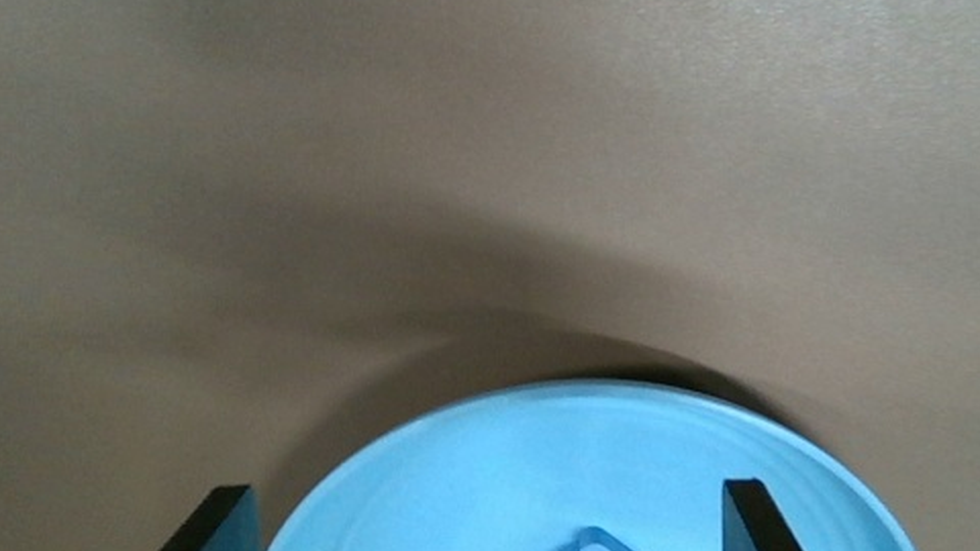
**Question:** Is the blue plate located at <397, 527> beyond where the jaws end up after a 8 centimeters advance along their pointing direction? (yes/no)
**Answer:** no

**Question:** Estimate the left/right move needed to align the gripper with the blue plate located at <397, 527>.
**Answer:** 31 millimeters left.

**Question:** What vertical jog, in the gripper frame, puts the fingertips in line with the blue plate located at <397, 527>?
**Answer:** 42 millimeters down.

